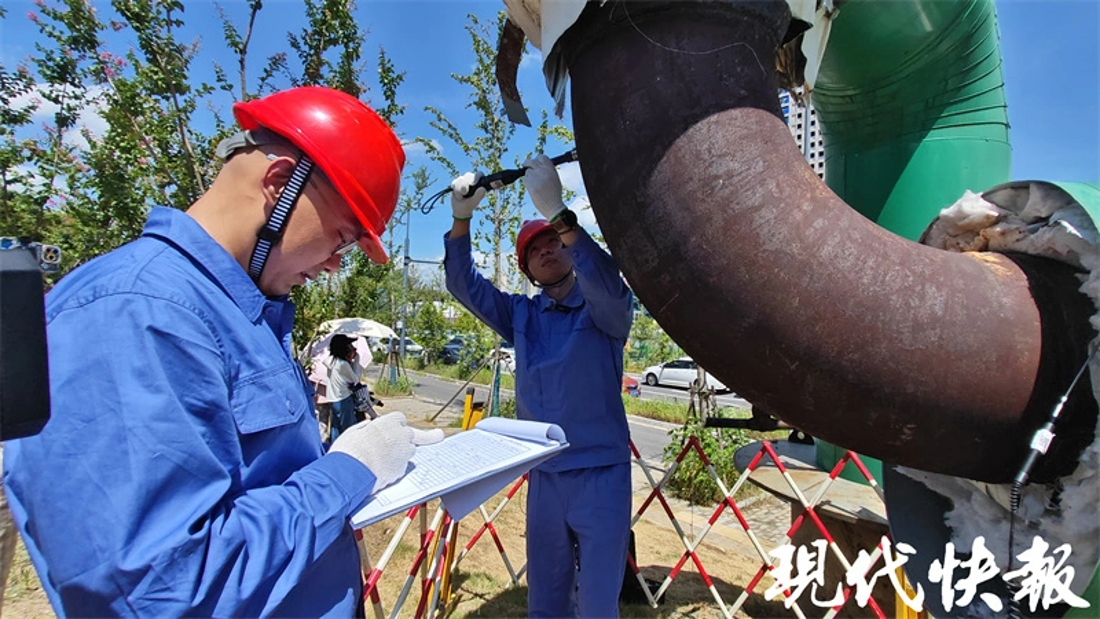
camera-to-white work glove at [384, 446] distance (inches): 35.9
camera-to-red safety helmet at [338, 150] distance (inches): 32.9
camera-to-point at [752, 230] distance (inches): 25.7
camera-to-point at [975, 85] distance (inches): 53.5
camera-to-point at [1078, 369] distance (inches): 26.9
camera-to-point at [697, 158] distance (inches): 26.1
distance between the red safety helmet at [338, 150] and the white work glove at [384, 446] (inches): 15.4
